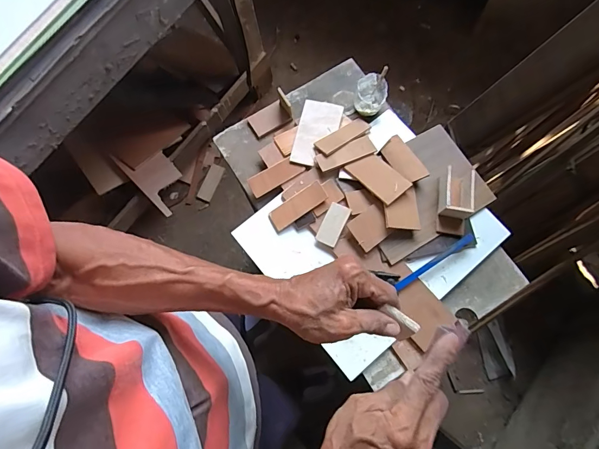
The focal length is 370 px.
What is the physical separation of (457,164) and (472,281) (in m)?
0.223

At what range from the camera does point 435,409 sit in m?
0.321

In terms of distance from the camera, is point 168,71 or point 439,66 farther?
point 439,66

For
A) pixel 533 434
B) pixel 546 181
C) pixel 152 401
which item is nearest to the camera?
pixel 152 401

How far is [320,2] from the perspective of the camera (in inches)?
58.89

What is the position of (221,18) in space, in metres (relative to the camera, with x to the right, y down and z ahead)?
(-0.234, -0.619, 1.107)

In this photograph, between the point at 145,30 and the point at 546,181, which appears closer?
the point at 145,30

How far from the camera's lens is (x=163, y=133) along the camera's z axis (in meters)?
1.219

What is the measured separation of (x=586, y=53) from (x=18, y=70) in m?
0.991

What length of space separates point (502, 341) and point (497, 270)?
62.0cm

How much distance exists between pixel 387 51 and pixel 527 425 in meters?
1.327

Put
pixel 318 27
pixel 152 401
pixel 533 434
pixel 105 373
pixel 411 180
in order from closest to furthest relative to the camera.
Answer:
pixel 105 373 → pixel 152 401 → pixel 411 180 → pixel 533 434 → pixel 318 27

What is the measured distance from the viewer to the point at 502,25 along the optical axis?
1.332 meters

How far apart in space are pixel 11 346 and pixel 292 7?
1649mm

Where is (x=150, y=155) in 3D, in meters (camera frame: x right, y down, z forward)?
(-0.479, -0.222, 1.181)

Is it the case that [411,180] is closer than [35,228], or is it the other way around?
[35,228]

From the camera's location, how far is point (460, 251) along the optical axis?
0.681 metres

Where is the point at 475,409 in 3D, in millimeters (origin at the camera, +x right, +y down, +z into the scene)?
(561, 592, 1177)

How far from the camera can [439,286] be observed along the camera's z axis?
0.660 meters

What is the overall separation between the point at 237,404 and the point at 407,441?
0.736ft

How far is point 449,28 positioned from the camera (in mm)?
1417

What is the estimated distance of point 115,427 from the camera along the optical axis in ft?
0.809

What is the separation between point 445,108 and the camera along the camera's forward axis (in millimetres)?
1378
